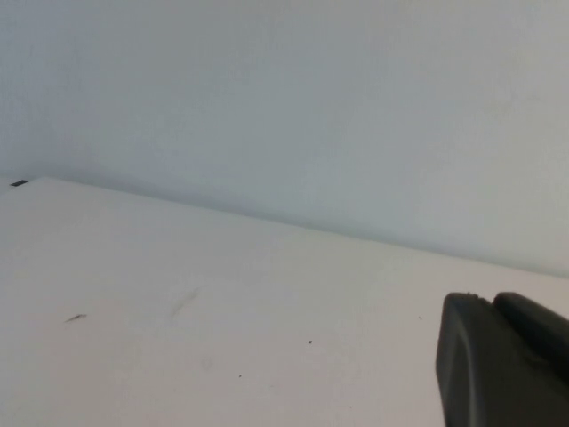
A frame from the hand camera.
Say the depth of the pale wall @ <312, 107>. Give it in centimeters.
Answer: Somewhere near 71.1 centimeters.
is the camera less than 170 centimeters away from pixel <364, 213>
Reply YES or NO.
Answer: YES
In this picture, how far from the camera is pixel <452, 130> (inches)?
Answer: I'd say 26.7 inches.
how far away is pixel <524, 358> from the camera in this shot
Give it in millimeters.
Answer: Roughly 84 millimeters.
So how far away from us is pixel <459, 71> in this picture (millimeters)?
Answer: Maybe 645 millimeters.
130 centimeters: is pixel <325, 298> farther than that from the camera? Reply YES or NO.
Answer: NO
